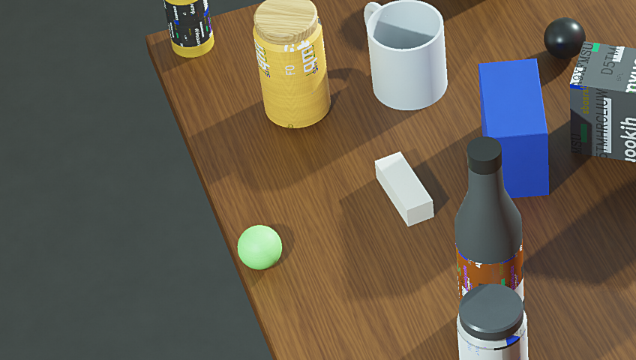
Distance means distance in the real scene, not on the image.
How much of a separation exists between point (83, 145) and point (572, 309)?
1272 millimetres

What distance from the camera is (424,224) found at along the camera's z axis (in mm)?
2120

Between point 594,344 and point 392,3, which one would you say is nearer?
point 594,344

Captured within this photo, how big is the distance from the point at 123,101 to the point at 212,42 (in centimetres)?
89.5

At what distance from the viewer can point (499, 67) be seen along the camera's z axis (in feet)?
7.017

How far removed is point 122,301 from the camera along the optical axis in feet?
9.616

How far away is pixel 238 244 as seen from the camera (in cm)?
208.6

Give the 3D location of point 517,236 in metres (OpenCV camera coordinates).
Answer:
(0.176, 0.050, 1.917)

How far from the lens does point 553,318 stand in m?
2.023

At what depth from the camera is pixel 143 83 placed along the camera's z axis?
10.588 ft

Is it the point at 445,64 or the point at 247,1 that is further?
the point at 247,1

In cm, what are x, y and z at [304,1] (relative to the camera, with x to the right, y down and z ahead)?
(-1.4, -17.8, 216.5)

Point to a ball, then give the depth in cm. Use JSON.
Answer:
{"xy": [259, 247], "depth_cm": 206.9}

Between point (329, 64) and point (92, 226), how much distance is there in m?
0.832

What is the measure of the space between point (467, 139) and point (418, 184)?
3.89 inches

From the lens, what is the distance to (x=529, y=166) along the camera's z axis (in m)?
2.101

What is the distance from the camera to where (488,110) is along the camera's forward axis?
6.883 feet

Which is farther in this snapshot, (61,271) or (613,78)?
(61,271)
